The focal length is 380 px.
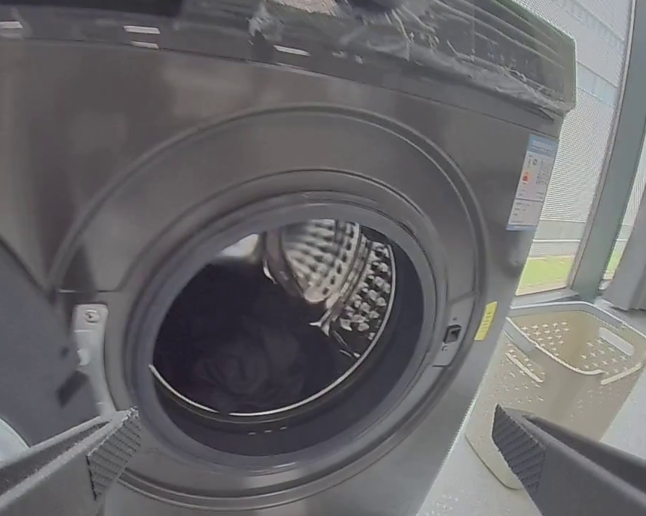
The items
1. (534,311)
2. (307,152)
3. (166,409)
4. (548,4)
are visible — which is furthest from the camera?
(548,4)

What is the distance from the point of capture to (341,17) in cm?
22.6

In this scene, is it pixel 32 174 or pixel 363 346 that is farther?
pixel 363 346

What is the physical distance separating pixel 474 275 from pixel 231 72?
33.2 cm

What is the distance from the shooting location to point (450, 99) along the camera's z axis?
11.68 inches

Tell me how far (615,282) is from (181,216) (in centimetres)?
230.2

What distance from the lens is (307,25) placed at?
22.1 centimetres

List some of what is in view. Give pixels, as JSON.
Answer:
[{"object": "drum", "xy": [333, 259]}]

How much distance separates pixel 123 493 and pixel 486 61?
1.817 feet

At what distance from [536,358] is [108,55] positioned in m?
0.791

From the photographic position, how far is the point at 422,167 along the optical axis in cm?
32.1

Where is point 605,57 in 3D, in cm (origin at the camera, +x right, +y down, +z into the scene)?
(131.1, -88.7, 133.3)

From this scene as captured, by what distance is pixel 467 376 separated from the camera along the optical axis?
1.603ft

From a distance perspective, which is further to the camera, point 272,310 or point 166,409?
point 272,310

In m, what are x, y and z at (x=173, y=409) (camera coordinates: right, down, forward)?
(-0.155, 0.161, 0.365)

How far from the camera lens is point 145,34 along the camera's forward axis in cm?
18.9

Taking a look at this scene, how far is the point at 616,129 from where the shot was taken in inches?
59.50

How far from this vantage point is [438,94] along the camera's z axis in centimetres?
28.9
